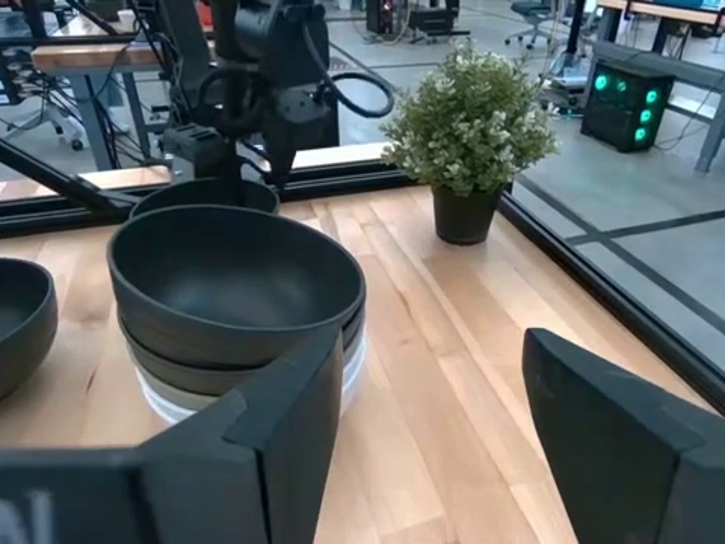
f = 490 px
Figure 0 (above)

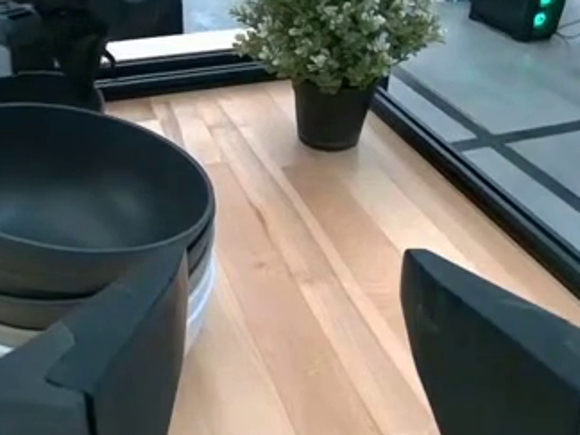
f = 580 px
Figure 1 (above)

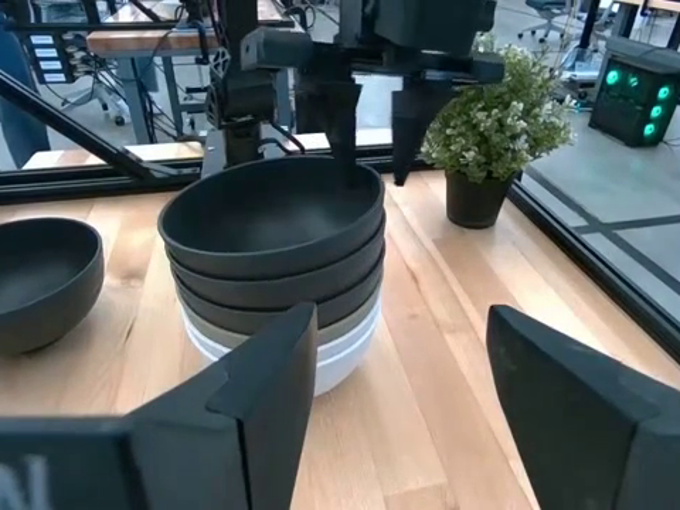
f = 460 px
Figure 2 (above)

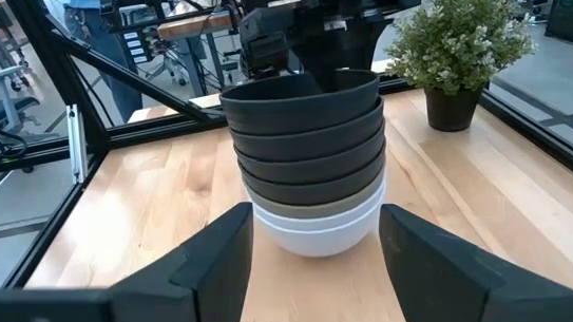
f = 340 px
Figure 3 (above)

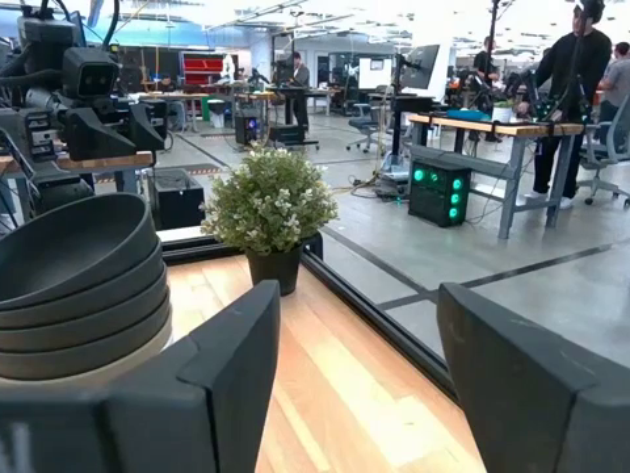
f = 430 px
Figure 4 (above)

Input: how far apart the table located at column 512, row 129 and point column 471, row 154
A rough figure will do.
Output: Somewhere around 954mm.
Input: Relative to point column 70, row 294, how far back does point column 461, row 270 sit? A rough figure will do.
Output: Estimated 2666mm.
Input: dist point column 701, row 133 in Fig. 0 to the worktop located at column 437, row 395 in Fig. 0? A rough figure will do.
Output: Straight line: 4347mm.
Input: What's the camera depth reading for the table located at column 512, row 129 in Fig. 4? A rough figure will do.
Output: Maybe 3244mm.
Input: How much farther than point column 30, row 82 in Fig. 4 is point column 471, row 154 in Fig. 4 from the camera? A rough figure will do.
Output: Around 3674mm, I think.
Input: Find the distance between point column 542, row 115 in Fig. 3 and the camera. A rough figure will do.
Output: The depth is 2160mm.
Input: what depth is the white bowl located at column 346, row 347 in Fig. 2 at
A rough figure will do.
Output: It's 303mm away.
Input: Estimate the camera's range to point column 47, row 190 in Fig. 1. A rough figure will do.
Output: That's 350mm.
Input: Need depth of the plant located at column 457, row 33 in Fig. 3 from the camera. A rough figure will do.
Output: Somewhere near 453mm.
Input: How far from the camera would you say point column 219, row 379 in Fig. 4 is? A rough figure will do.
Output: It's 62mm away.
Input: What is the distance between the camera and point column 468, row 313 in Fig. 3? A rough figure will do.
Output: That's 68mm.
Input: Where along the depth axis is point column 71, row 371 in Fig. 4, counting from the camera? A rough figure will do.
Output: Around 294mm.
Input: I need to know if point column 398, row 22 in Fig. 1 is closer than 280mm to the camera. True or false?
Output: False.
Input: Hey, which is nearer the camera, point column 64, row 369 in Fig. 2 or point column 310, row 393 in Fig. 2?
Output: I'd say point column 310, row 393 in Fig. 2.
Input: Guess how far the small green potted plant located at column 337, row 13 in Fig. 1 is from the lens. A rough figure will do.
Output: Maybe 487mm.
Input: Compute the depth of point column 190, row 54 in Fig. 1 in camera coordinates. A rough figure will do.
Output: It's 748mm away.
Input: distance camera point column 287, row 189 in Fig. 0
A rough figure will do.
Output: Maybe 701mm.
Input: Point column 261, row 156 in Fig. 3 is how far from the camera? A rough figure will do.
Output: The camera is 282mm from point column 261, row 156 in Fig. 3.
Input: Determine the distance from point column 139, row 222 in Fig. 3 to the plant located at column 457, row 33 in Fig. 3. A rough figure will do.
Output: ~518mm
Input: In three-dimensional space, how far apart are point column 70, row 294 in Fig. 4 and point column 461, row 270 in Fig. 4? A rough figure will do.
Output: Roughly 2928mm in a straight line.
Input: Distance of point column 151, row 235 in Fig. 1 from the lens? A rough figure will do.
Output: It's roughly 350mm from the lens.
